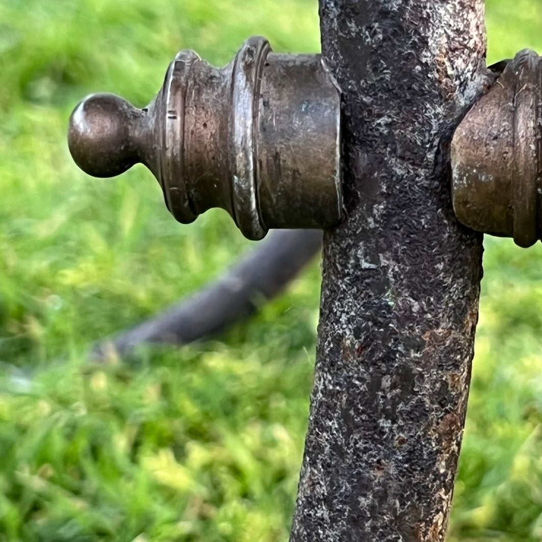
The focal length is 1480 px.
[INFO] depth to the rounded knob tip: 25.0 cm
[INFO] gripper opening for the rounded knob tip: 1.4 cm
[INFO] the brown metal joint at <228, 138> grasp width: 3.2 cm
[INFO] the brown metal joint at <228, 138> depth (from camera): 24.5 cm
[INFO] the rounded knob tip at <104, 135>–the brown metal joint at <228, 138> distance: 2.2 cm
